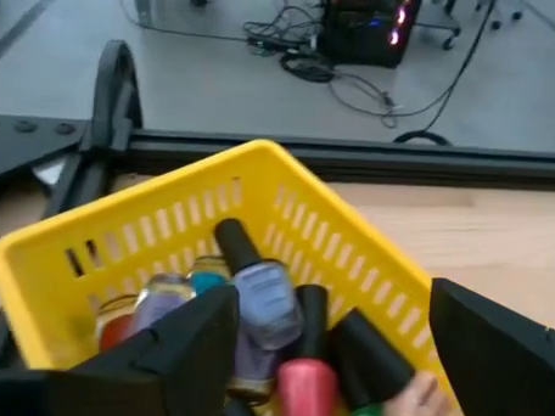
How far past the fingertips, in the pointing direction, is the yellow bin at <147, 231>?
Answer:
50 millimeters.
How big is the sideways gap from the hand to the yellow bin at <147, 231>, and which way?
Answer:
Left: 70 millimeters.
